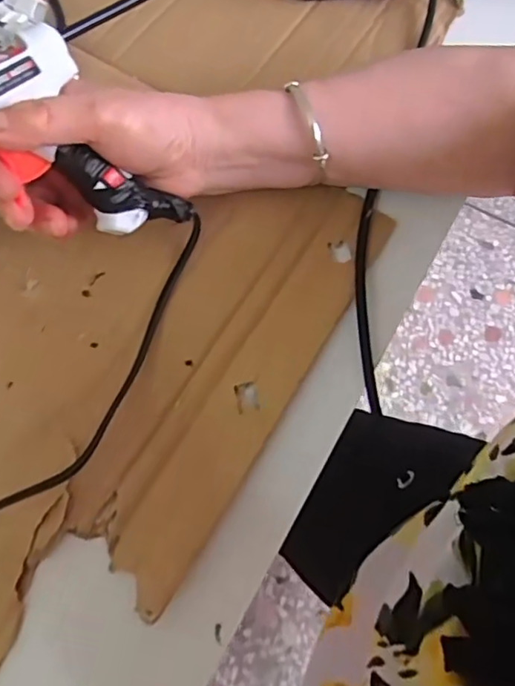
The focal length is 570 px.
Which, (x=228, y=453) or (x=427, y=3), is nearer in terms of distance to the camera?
(x=228, y=453)

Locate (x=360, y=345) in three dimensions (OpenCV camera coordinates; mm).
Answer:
(55, -4, 313)

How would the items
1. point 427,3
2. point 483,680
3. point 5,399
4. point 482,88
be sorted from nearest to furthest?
point 483,680
point 482,88
point 5,399
point 427,3

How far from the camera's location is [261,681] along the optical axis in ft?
3.31

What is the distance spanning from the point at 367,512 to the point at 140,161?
0.39 meters

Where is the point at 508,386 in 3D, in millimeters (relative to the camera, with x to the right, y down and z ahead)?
(458, 58, 1092)

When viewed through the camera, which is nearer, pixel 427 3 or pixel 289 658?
pixel 427 3

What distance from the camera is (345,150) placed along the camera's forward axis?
0.939ft

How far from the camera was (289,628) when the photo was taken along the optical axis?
102.9 centimetres

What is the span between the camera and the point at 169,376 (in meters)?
0.31

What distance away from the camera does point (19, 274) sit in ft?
1.06

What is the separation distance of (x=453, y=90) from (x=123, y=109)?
171 mm

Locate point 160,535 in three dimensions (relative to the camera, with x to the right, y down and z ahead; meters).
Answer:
(-0.042, 0.077, 0.289)

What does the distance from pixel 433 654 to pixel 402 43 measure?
0.34 m

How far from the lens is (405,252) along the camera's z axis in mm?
324

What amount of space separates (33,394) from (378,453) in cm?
32.6

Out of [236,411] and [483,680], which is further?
[236,411]

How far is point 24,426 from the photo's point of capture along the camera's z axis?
0.30 metres

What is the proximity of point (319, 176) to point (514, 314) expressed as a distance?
0.94 meters

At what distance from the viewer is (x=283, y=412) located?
11.71 inches

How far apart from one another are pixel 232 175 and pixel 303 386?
0.373 ft

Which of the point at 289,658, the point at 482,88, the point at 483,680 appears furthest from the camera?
the point at 289,658

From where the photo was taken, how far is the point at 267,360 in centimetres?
30.5
